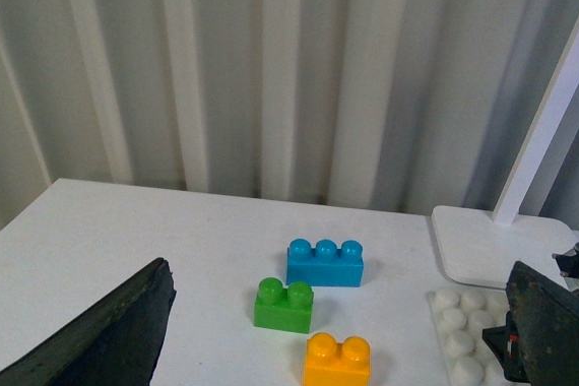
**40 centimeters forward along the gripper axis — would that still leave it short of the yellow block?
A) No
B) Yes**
A

